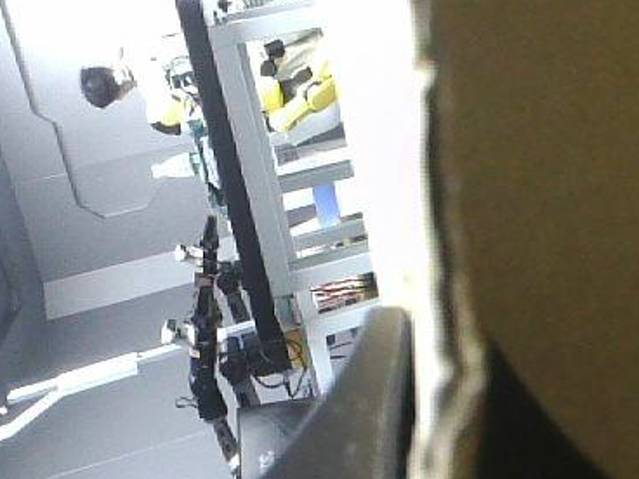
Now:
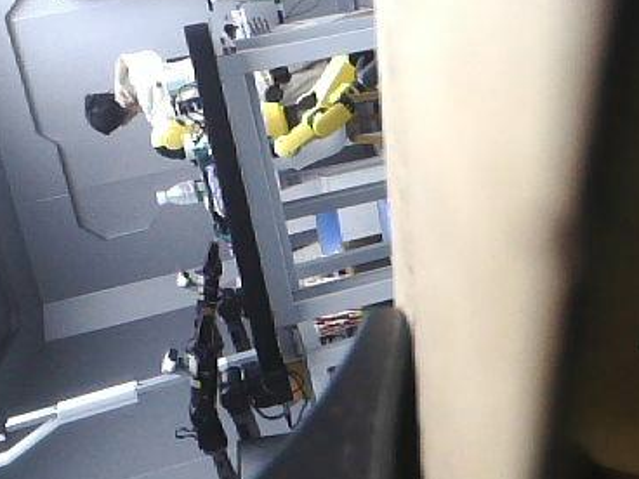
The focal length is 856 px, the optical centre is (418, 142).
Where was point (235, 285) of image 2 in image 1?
[233, 258]
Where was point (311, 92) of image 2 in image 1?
[306, 66]
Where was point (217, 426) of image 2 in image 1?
[217, 394]
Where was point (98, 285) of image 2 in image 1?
[97, 263]
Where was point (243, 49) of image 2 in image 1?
[235, 19]
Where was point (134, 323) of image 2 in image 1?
[135, 300]
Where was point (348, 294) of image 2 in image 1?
[344, 263]
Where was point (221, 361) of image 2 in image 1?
[220, 332]
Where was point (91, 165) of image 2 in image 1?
[88, 143]
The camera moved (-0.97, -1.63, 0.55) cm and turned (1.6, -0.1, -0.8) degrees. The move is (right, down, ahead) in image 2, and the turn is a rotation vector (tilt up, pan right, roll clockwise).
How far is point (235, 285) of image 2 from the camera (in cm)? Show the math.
Match in image 1: (233, 258)
Lens distortion: small
Corrected for the turn = (233, 258) rotated by (-1.6, 0.1, 0.8) degrees = (232, 280)
Shift in y = 280 - 285 = -5 px, too small to triangulate
Depth ≈ 263.2 cm
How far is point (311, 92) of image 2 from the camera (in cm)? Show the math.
Match in image 1: (306, 66)
Lens distortion: small
Corrected for the turn = (306, 66) rotated by (-1.6, 0.1, 0.8) degrees = (309, 89)
Shift in y = 89 - 92 = -3 px, too small to triangulate
Depth ≈ 368.6 cm
